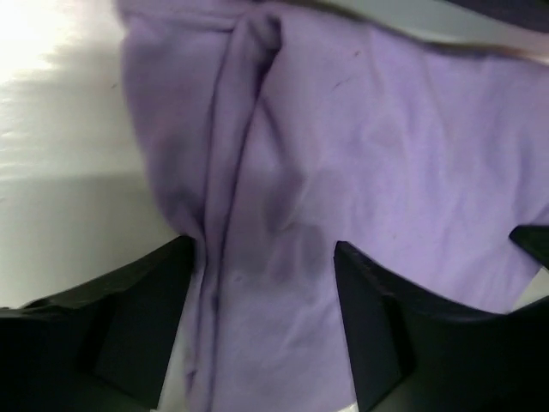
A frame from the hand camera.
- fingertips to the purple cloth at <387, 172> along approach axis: 0.05 m
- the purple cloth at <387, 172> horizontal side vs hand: Right
